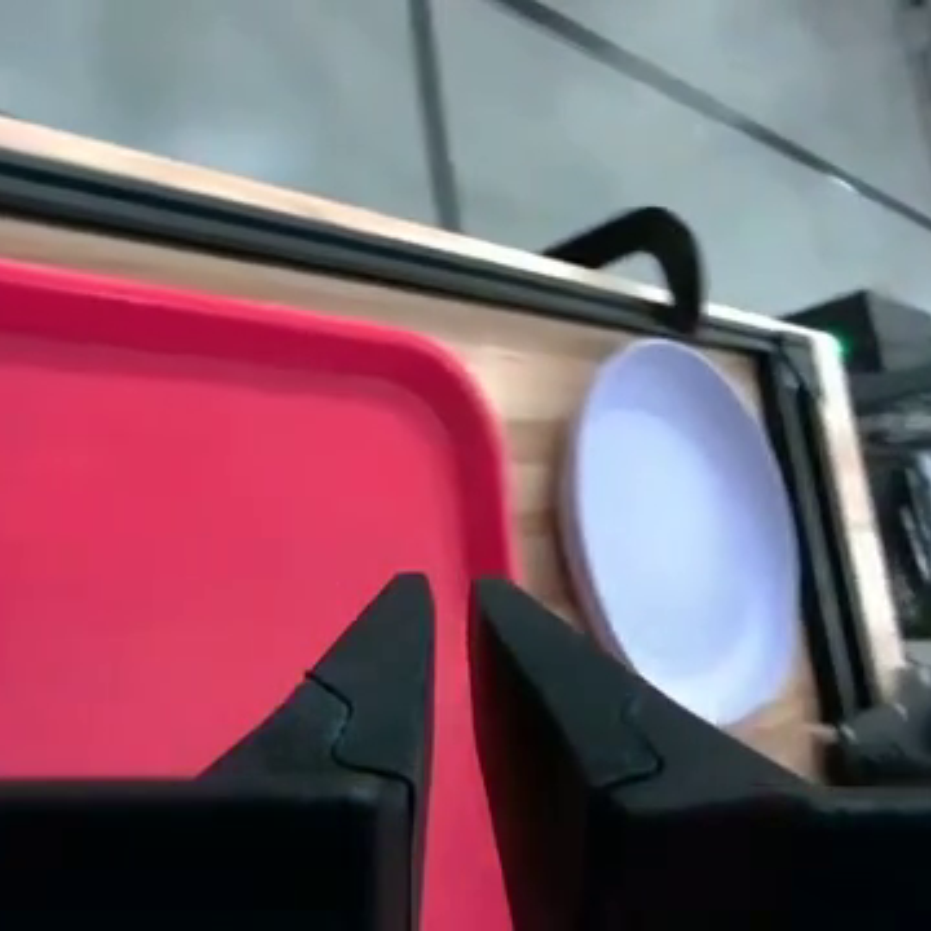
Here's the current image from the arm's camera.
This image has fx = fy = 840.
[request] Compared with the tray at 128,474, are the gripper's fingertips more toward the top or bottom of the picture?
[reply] bottom
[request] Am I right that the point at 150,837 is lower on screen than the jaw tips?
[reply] yes
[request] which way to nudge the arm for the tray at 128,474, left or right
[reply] left
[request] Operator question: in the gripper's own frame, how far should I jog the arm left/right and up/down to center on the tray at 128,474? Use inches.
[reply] left by 4.6 inches, down by 2.6 inches
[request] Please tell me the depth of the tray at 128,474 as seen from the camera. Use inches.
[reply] about 13.8 inches
